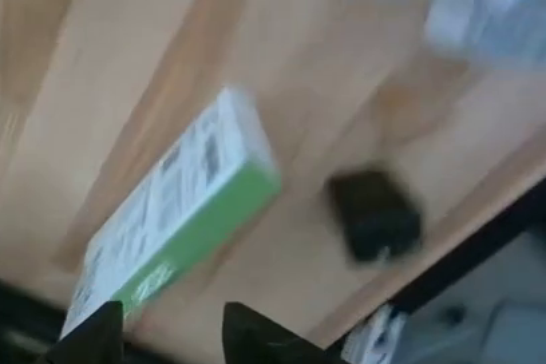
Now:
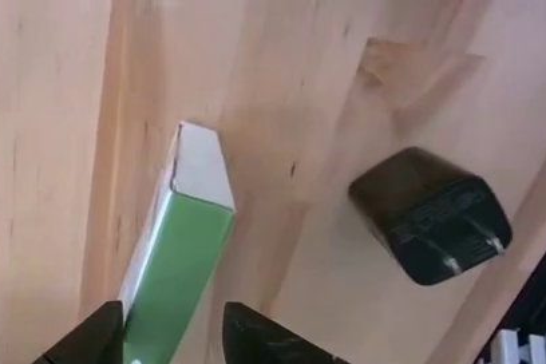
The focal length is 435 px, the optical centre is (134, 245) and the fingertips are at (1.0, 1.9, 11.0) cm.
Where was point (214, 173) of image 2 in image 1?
[261, 147]
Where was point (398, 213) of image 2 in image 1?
[363, 210]
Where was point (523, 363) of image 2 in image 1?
[385, 332]
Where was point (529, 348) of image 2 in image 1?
[394, 321]
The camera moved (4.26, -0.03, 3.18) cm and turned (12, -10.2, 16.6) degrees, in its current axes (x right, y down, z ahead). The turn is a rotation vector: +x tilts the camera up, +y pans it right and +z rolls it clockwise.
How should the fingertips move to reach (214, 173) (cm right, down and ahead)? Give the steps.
Match in image 1: (261, 147)
Lens distortion: small
Corrected for the turn = (261, 147) rotated by (-12, 10.2, -16.6) degrees = (321, 191)
Shift in x = 321 - 214 = 107 px
Pixels from centre = 321 - 134 = 187 px
Depth = (focal length × move right - pixels from centre × move ahead) / shift = (435 × 4.26 - 187 × 3.18) / 107 = (1853.1 - 594.66) / 107 = 1258.44 / 107 = 11.8 cm
Right of the camera = (x - centre x) × depth / focal length = (214 - 134) × 11.8 / 435 = 2.2 cm
Down from the camera = (y - centre y) × depth / focal length = (173 - 245) × 11.8 / 435 = -2.0 cm
Offset = (right, down, depth) - fingertips = (2.2, -2.0, 11.8) - (1.0, 1.9, 11.0) = (1.2, -3.9, 0.8) cm
Is that point where the fingertips would close? no
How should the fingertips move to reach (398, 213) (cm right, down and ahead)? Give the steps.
Match in image 1: (363, 210)
Lens distortion: small
Corrected for the turn = (363, 210) rotated by (-12, 10.2, -16.6) degrees = (460, 219)
Shift in x = 460 - 398 = 62 px
Pixels from centre = 460 - 134 = 326 px
Depth = (focal length × move right - pixels from centre × move ahead) / shift = (435 × 4.26 - 326 × 3.18) / 62 = (1853.1 - 1036.68) / 62 = 816.42 / 62 = 13.2 cm
Right of the camera = (x - centre x) × depth / focal length = (398 - 134) × 13.2 / 435 = 8.0 cm
Down from the camera = (y - centre y) × depth / focal length = (213 - 245) × 13.2 / 435 = -1.0 cm
Offset = (right, down, depth) - fingertips = (8.0, -1.0, 13.2) - (1.0, 1.9, 11.0) = (7.0, -2.9, 2.2) cm
Is that point where the fingertips would close? no
